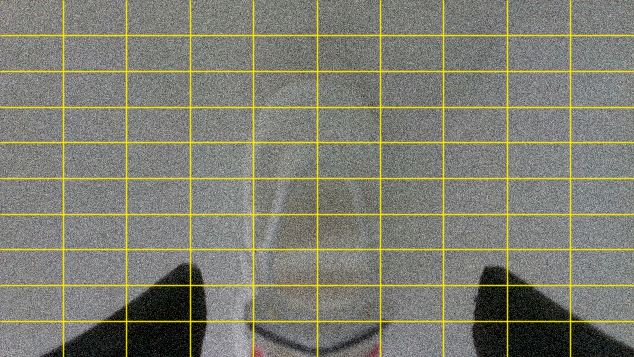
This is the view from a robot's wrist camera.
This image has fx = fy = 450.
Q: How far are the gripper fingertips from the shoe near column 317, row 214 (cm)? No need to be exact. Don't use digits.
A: Four centimetres
